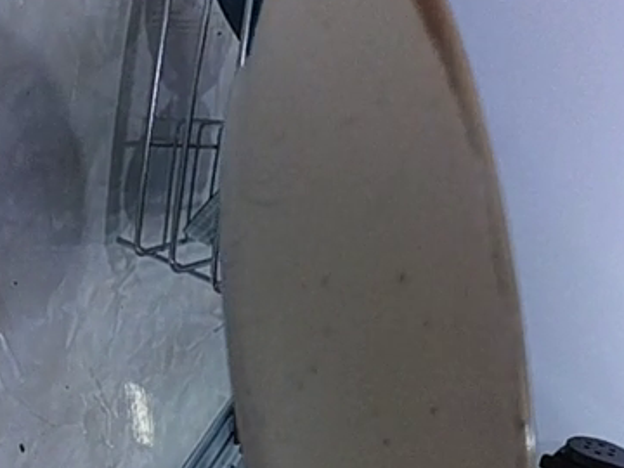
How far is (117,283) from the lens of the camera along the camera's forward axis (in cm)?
36.5

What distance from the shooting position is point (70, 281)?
12.57 inches

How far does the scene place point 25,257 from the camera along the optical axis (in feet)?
0.92

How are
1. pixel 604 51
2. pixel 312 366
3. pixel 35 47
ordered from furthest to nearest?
pixel 604 51 > pixel 35 47 > pixel 312 366

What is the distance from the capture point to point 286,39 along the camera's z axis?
0.296 ft

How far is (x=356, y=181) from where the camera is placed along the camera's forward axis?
77 mm

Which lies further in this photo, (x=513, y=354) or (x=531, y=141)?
(x=531, y=141)

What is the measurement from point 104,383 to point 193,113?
19.2 cm

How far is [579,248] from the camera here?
0.72 metres

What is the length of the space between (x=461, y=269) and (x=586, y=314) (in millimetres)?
773

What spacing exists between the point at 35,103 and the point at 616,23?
608 millimetres

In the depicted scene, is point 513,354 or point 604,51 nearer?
point 513,354

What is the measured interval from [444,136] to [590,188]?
70.0 cm

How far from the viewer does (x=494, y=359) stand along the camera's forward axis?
0.203 feet

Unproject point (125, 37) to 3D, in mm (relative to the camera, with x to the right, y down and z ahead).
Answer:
(-104, -113, 326)

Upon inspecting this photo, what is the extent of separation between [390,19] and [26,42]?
0.24 metres

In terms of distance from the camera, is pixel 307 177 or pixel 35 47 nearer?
pixel 307 177

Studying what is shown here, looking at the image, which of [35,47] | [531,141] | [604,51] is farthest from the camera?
[531,141]

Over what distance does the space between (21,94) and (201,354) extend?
0.30m

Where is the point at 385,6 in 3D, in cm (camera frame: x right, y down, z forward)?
(0.9, -2.9, 7.5)

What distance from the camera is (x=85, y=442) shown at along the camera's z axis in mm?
351

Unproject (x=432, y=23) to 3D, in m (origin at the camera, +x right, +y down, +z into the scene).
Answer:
(0.014, -0.025, 0.069)

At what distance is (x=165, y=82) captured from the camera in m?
0.38
